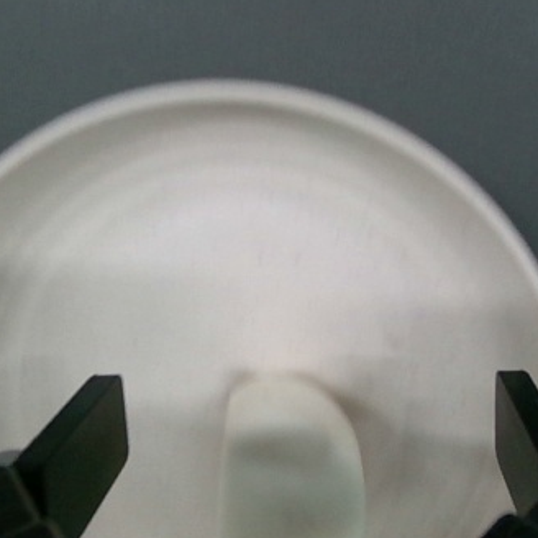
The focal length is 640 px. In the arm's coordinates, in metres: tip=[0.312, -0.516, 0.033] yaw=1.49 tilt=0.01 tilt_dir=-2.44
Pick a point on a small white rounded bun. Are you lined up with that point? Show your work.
Small white rounded bun: pixel (294, 463)
Spot straight below the gripper: (321, 359)
Offset right in the image ≈ -0.009 m
Offset up in the image ≈ -0.032 m
Image right, in the arm's axes = (cos(yaw), sin(yaw)) = (cos(1.49), sin(1.49)) = (0.081, 0.997)
Image up, in the arm's axes = (-sin(yaw), cos(yaw)) = (-0.997, 0.081)
Move = offset right · image right + offset up · image up = -0.009 · (0.081, 0.997) + (-0.032) · (-0.997, 0.081) = (0.031, -0.012) m
Target = tip + move = (0.312, -0.516) + (0.031, -0.012) = (0.343, -0.528) m
Distance to move = √(0.031² + (-0.012)²) = 0.033 m
Lined up (within 0.02 m)? 0.033 ≥ 0.02, so no
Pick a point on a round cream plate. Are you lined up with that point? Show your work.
Round cream plate: pixel (153, 250)
Spot straight below the gripper: (321, 359)
Offset right in the image ≈ -0.052 m
Offset up in the image ≈ 0.037 m
Image right, in the arm's axes = (cos(yaw), sin(yaw)) = (cos(1.49), sin(1.49)) = (0.081, 0.997)
Image up, in the arm's axes = (-sin(yaw), cos(yaw)) = (-0.997, 0.081)
Move = offset right · image right + offset up · image up = -0.052 · (0.081, 0.997) + 0.037 · (-0.997, 0.081) = (-0.041, -0.049) m
Target = tip + move = (0.312, -0.516) + (-0.041, -0.049) = (0.271, -0.565) m
Distance to move = √((-0.041)² + (-0.049)²) = 0.064 m
Lined up (within 0.02 m)? 0.064 ≥ 0.02, so no
